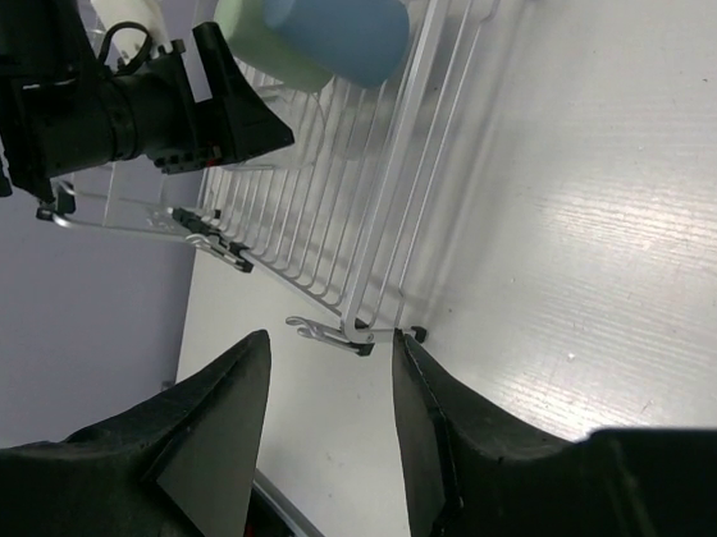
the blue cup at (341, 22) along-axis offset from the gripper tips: 12.5 inches
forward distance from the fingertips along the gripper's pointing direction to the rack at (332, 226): 12.6 inches
